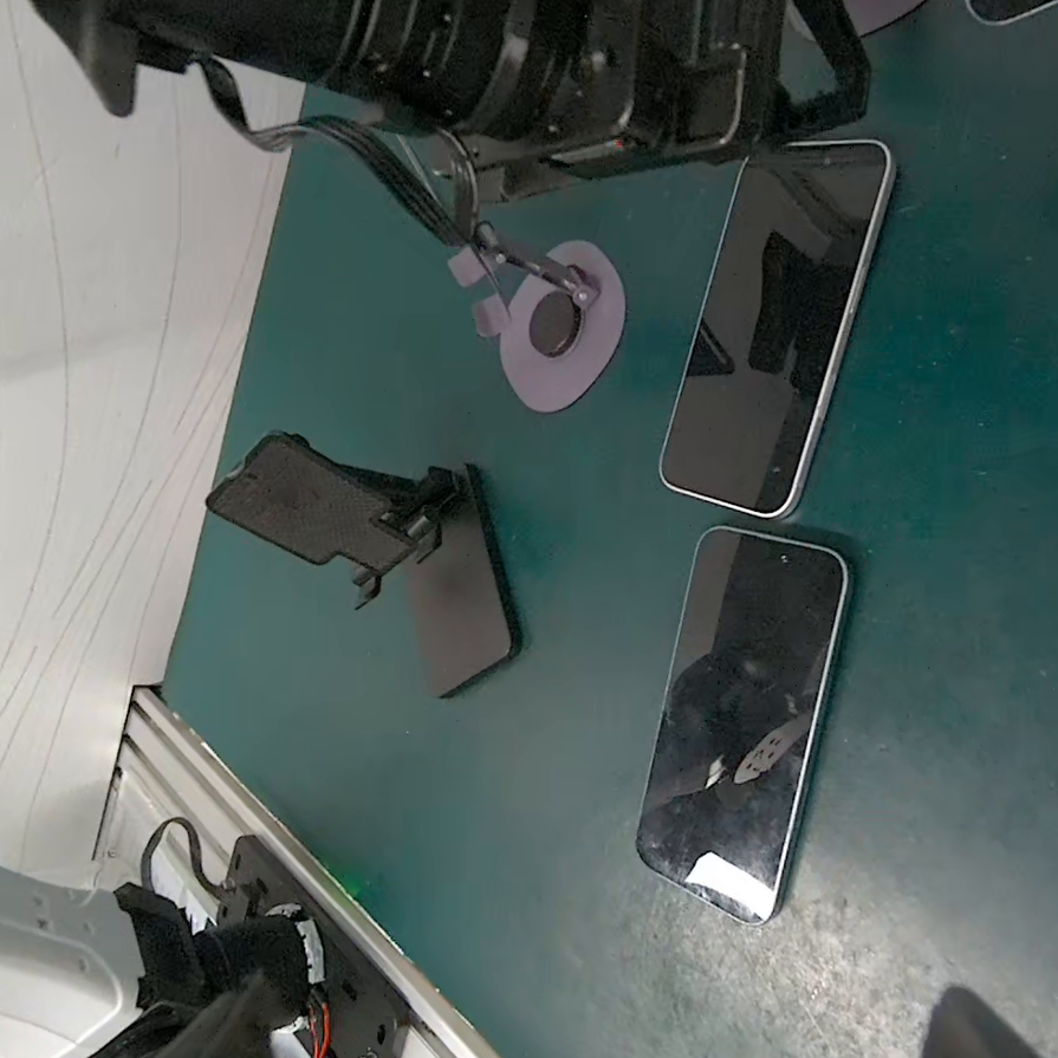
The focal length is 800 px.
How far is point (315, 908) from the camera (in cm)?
50.2
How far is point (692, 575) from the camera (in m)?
0.355
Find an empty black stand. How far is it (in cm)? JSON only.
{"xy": [368, 562], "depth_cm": 42.8}
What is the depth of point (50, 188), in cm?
55.8
